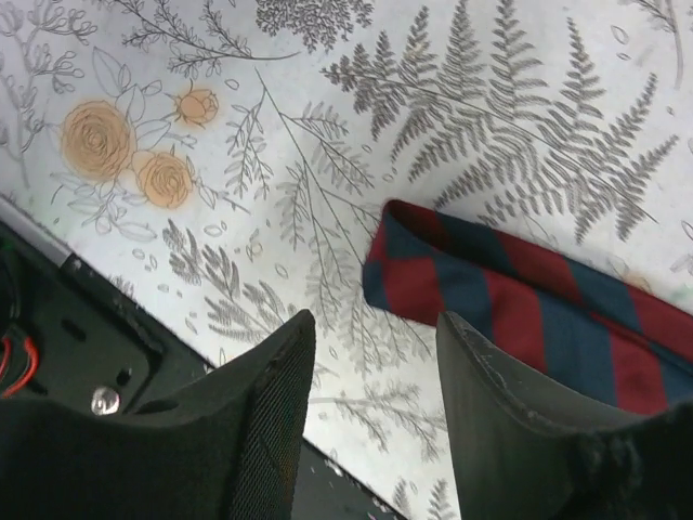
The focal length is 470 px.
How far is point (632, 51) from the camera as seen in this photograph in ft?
0.63

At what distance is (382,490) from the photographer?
23.4 centimetres

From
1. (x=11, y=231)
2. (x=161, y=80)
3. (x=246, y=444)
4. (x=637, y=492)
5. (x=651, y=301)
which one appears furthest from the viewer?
(x=11, y=231)

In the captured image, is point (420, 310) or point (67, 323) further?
point (67, 323)

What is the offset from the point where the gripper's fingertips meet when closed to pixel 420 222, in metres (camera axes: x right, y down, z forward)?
(0.024, -0.037, 0.063)

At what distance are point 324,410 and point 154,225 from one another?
0.12 m

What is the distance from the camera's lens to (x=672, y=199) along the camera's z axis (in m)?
0.20

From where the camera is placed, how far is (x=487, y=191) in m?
0.21

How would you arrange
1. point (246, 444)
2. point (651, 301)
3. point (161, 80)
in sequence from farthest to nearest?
point (161, 80), point (651, 301), point (246, 444)

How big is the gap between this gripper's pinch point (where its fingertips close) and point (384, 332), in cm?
7.8

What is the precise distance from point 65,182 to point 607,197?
26.3 centimetres

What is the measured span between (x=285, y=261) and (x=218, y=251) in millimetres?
34

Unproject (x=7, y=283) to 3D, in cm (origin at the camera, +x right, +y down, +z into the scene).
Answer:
(-16.4, 1.1, 23.6)

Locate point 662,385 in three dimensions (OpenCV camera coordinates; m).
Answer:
(0.136, 0.054, 0.190)

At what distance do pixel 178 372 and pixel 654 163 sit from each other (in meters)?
0.25

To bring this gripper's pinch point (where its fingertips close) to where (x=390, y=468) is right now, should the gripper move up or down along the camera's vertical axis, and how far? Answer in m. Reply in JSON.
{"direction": "down", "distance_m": 0.084}

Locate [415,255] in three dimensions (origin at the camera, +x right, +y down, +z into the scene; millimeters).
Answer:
(30, -2, 204)

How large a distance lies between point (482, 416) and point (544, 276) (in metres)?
0.14

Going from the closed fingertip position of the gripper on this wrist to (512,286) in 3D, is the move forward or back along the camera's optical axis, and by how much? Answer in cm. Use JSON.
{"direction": "forward", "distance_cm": 4.3}

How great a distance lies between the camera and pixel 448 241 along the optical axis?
8.27 inches

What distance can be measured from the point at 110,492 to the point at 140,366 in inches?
8.53

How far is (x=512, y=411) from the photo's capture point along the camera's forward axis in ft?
0.23

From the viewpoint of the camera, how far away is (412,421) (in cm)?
22.7

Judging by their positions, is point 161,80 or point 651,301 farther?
point 161,80

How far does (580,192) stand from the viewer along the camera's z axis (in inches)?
7.94

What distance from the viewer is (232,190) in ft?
0.76
